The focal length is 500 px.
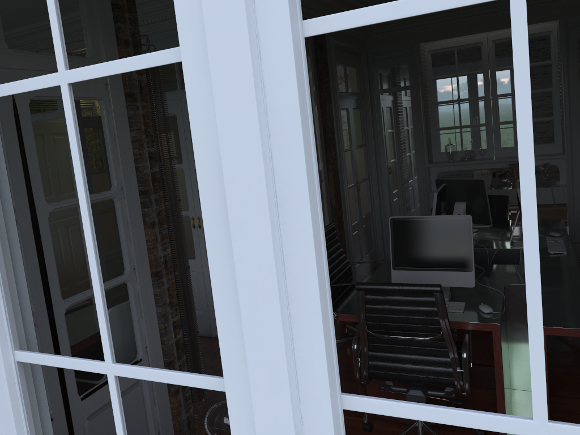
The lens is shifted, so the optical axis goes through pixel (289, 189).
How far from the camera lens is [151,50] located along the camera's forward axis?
4401 mm

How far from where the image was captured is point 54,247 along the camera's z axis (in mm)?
2177

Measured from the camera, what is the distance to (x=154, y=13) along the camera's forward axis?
4.24 meters

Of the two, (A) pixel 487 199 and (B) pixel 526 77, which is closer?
(B) pixel 526 77

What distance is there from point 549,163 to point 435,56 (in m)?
1.86

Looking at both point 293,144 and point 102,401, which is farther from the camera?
point 102,401

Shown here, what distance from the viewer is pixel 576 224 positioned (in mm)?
5557

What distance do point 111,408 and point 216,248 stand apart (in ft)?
6.69

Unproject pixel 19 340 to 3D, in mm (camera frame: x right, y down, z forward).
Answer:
(-640, 358, 1188)

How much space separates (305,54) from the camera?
69 centimetres

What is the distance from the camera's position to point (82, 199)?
3.00 ft

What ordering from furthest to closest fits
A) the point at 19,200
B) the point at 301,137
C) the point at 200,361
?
the point at 200,361 > the point at 19,200 > the point at 301,137

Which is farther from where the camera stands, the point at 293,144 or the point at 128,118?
the point at 128,118

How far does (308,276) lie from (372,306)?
6.27 ft

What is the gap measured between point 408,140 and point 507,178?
2.23 metres

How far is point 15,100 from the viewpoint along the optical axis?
79.7 inches

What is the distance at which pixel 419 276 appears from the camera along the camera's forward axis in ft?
9.86

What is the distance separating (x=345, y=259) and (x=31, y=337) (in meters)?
3.11

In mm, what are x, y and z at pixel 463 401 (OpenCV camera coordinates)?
(1095, 1340, 3165)

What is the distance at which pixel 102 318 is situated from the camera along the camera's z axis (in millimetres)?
941

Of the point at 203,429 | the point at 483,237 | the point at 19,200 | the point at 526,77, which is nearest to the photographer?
the point at 526,77

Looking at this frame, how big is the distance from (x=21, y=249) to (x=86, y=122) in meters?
0.67

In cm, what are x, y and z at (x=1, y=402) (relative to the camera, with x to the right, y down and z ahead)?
(-62, 46, 108)
